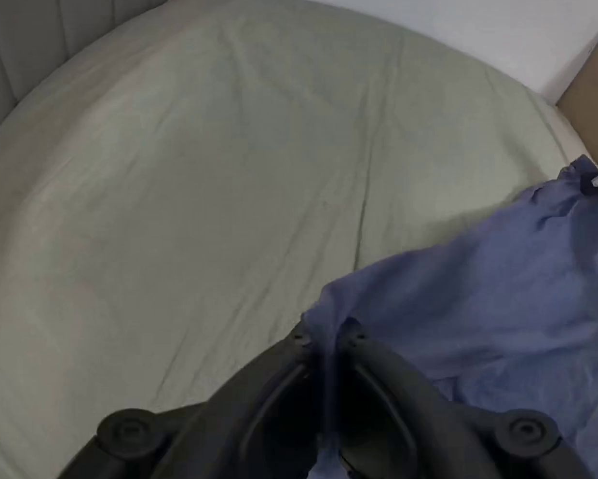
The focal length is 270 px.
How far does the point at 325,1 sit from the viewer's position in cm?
61.2

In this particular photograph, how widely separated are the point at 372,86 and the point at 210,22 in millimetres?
380

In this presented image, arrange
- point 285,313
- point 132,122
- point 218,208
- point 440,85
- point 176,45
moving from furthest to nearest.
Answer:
point 440,85, point 176,45, point 132,122, point 218,208, point 285,313

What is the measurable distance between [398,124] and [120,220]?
13.90 inches

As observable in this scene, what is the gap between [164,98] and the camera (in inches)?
11.64

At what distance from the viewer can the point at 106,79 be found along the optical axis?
0.306 metres

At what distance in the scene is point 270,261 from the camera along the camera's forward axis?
0.726 ft

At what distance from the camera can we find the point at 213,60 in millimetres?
353

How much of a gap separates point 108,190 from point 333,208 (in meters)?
0.221

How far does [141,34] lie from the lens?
1.287 ft

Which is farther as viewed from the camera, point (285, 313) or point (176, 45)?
point (176, 45)

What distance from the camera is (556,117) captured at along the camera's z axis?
601 millimetres

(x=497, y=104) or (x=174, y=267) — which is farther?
(x=497, y=104)

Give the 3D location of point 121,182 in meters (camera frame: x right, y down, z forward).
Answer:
(-0.176, -0.050, 0.232)

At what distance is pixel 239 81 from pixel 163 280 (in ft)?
0.923

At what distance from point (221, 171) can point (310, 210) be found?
0.095 meters

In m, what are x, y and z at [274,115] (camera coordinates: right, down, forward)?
(-0.031, -0.147, 0.306)

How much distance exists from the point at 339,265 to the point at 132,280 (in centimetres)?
17.0

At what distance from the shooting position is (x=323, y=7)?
590 mm

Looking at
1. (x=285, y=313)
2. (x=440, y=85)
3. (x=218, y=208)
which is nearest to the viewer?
(x=285, y=313)

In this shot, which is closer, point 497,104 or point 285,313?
point 285,313

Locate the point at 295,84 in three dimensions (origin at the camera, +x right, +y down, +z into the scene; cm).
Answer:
(-0.8, -21.7, 34.5)

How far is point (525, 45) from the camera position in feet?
1.807
